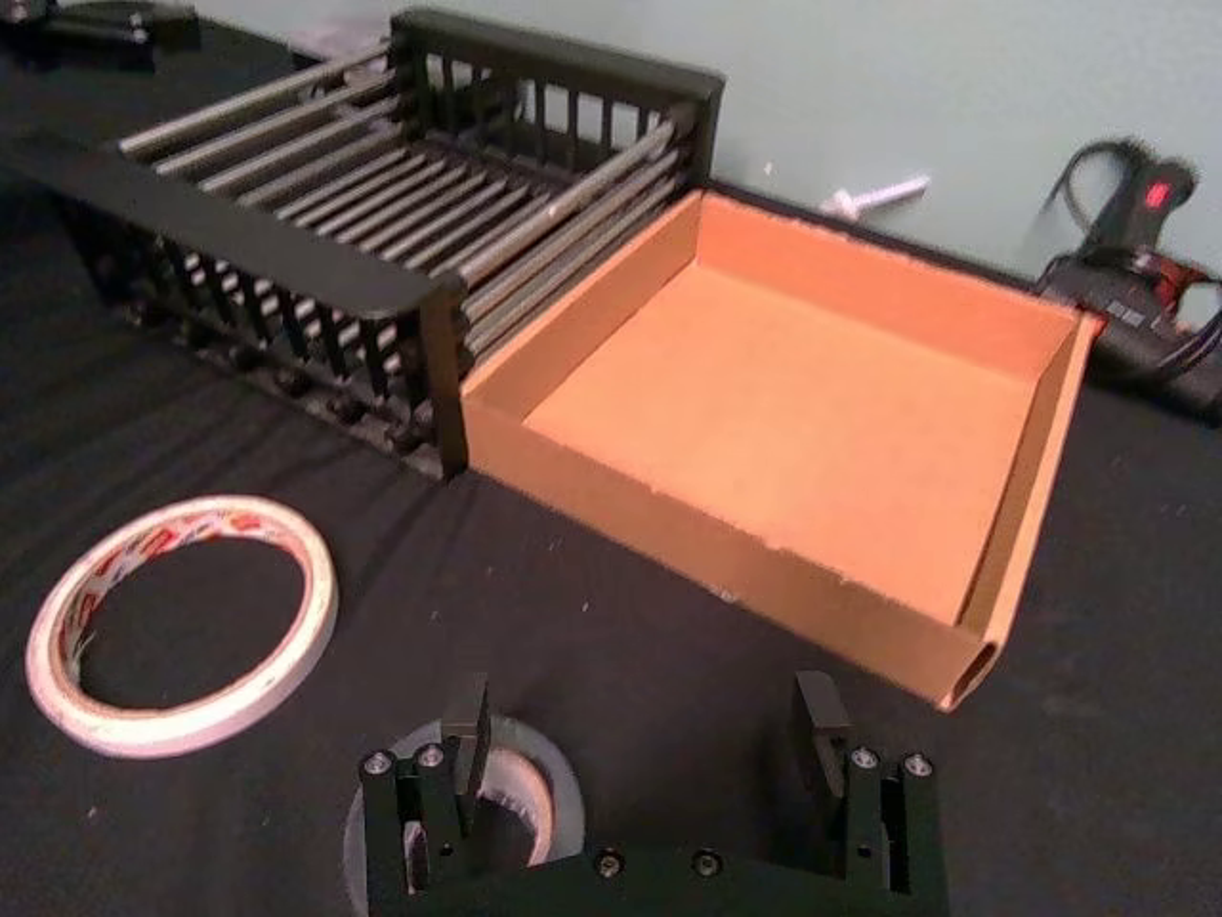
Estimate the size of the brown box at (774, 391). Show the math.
Actual span ≈ 20.0 cm
Edge pixels: (574, 289), (1037, 524)
Span in the image = sqrt((1037 - 574)^2 + (524 - 289)^2) = 519 px
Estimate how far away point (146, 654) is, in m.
0.24
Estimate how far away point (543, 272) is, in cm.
32.0
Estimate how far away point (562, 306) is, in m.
0.32
